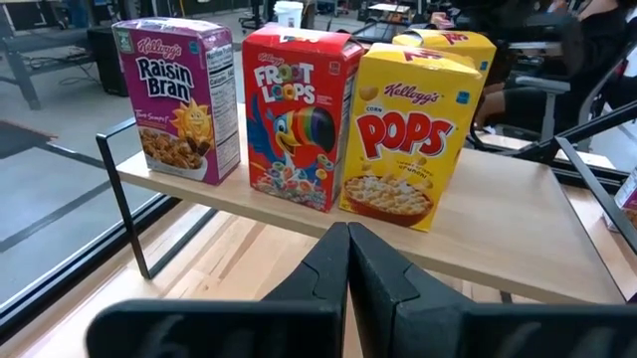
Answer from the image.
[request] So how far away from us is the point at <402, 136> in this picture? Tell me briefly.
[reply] Roughly 21.5 cm.
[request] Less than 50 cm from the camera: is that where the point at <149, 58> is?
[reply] yep
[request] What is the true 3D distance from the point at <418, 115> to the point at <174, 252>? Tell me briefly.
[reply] That's roughly 34.0 cm.
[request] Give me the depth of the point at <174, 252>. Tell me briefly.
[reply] 40.2 cm from the camera.
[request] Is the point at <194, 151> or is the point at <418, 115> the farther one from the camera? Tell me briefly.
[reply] The point at <194, 151> is further away.
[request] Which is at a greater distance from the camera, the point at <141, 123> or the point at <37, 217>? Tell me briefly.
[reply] It would be the point at <37, 217>.
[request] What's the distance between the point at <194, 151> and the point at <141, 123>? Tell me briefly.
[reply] Roughly 5.0 cm in a straight line.
